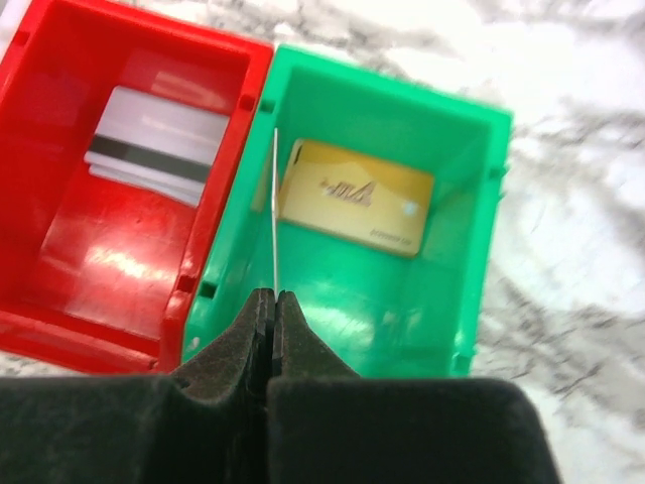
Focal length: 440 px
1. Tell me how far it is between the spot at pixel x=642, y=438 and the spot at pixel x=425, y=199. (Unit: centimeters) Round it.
19 cm
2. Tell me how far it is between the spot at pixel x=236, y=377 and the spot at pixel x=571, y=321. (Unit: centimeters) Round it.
27 cm
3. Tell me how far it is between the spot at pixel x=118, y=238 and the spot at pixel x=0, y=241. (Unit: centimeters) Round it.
6 cm
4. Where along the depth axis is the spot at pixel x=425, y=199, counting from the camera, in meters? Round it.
0.28 m
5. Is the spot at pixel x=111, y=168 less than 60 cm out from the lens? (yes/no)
yes
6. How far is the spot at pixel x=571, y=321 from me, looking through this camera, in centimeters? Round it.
28 cm
